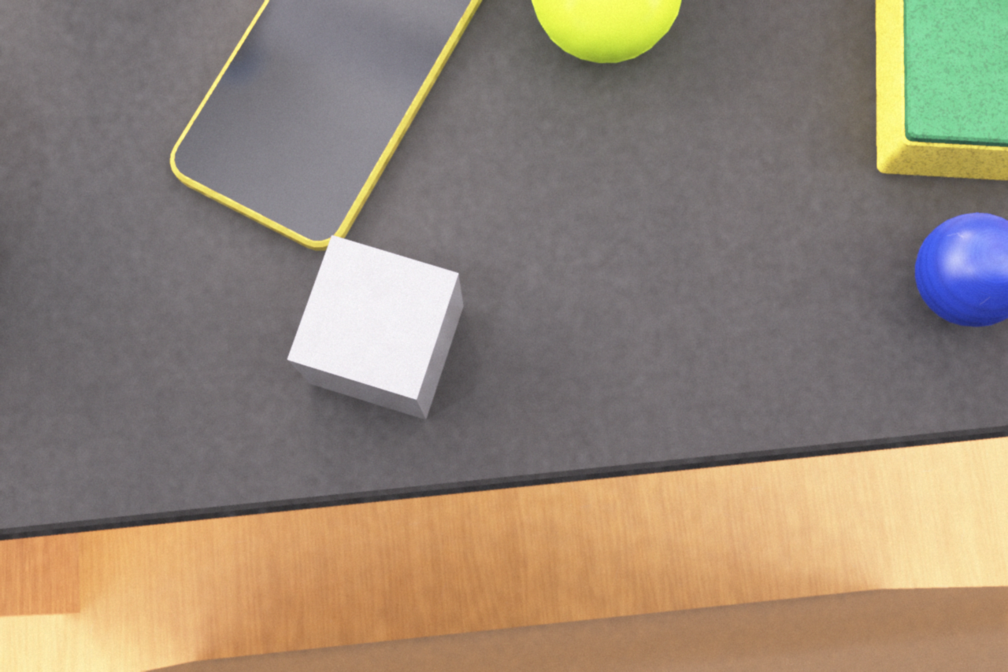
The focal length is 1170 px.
- What's the range from the camera to the spot at pixel column 309, row 117?
- 0.469 m
- In three-dimensional space, how far apart are the spot at pixel column 963, row 540 and the cube at pixel column 378, row 326?
- 1.132 m
- Where along the depth axis is the cube at pixel column 378, row 326, counting from the camera?
- 0.409 m
- Estimate the distance from the camera to the ball at pixel column 966, row 270.
- 0.421 m
- depth from camera for the spot at pixel column 963, row 540
- 1.353 m
- The spot at pixel column 935, row 367 closer than 0.58 m to the lens? Answer yes or no.
- yes
- Distance between the spot at pixel column 309, row 117 and the ball at pixel column 966, row 270 please
- 0.258 m
- Tell me how far into the scene the spot at pixel column 425, row 356 sits, measured from the camera.
- 0.407 m
